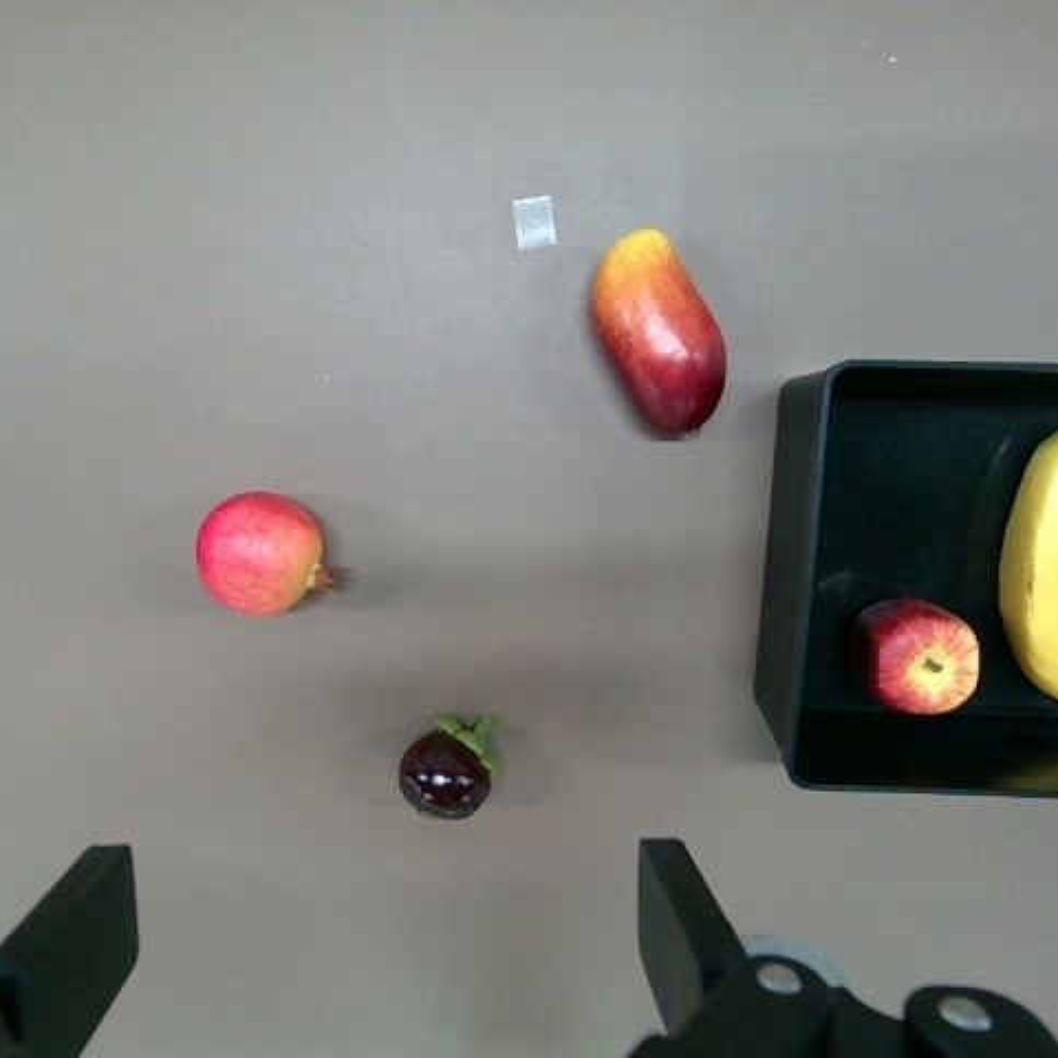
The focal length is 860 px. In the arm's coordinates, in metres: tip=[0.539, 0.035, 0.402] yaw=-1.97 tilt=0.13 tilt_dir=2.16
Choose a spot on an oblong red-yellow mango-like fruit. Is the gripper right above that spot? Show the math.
Oblong red-yellow mango-like fruit: at (655, 329)
Where the gripper would land: (473, 512)
Error right in the image ≈ 0.107 m
Error up in the image ≈ 0.112 m
Image right, in the arm's axes = (cos(yaw), sin(yaw)) = (cos(-1.97), sin(-1.97)) = (-0.389, -0.921)
Image up, in the arm's axes = (-sin(yaw), cos(yaw)) = (0.921, -0.389)
Move = error right × image right + error up × image up = 0.107 × (-0.389, -0.921) + 0.112 × (0.921, -0.389) = (0.062, -0.142) m
New position = tip + move = (0.539, 0.035) + (0.062, -0.142) = (0.601, -0.107) m
Distance to move = √(0.062² + (-0.142)²) = 0.155 m
Lined up (within 0.02 m)? 0.155 ≥ 0.02, so no
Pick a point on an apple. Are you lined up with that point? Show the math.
Apple: at (911, 649)
Where the gripper would land: (473, 512)
Error right in the image ≈ 0.260 m
Error up in the image ≈ -0.075 m
Image right, in the arm's axes = (cos(yaw), sin(yaw)) = (cos(-1.97), sin(-1.97)) = (-0.389, -0.921)
Image up, in the arm's axes = (-sin(yaw), cos(yaw)) = (0.921, -0.389)
Move = error right × image right + error up × image up = 0.260 × (-0.389, -0.921) + (-0.075) × (0.921, -0.389) = (-0.170, -0.210) m
New position = tip + move = (0.539, 0.035) + (-0.170, -0.210) = (0.369, -0.175) m
Distance to move = √((-0.170)² + (-0.210)²) = 0.270 m
Lined up (within 0.02 m)? 0.270 ≥ 0.02, so no
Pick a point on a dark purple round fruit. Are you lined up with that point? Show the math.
Dark purple round fruit: at (446, 765)
Where the gripper would land: (473, 512)
Error right in the image ≈ -0.018 m
Error up in the image ≈ -0.156 m
Image right, in the arm's axes = (cos(yaw), sin(yaw)) = (cos(-1.97), sin(-1.97)) = (-0.389, -0.921)
Image up, in the arm's axes = (-sin(yaw), cos(yaw)) = (0.921, -0.389)
Move = error right × image right + error up × image up = -0.018 × (-0.389, -0.921) + (-0.156) × (0.921, -0.389) = (-0.137, 0.077) m
New position = tip + move = (0.539, 0.035) + (-0.137, 0.077) = (0.402, 0.112) m
Distance to move = √((-0.137)² + 0.077²) = 0.157 m
Lined up (within 0.02 m)? 0.157 ≥ 0.02, so no
